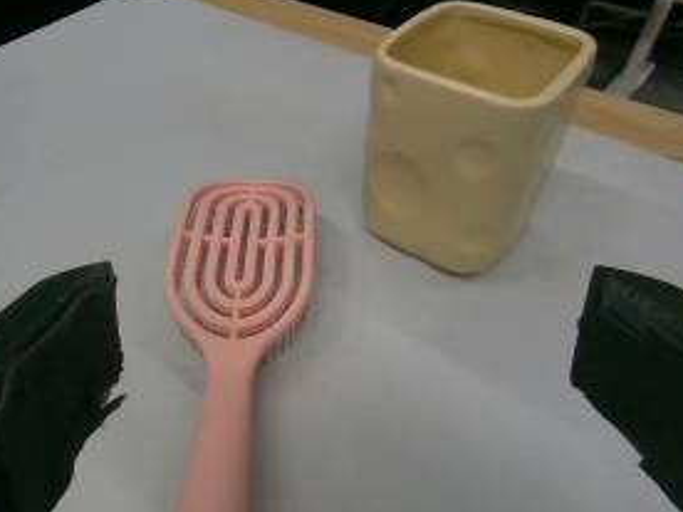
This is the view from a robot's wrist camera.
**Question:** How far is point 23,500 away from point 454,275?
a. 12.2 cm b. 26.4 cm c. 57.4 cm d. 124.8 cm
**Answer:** b

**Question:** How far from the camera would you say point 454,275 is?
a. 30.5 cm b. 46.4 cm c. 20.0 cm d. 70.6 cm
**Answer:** a

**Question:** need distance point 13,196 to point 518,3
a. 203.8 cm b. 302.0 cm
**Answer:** a

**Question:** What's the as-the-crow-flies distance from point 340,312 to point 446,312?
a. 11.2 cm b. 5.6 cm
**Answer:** b

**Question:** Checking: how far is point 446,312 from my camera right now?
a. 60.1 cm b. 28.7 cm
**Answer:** b

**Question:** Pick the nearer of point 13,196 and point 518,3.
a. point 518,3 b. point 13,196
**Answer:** b

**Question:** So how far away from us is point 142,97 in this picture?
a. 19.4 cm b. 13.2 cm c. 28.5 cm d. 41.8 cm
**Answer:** d

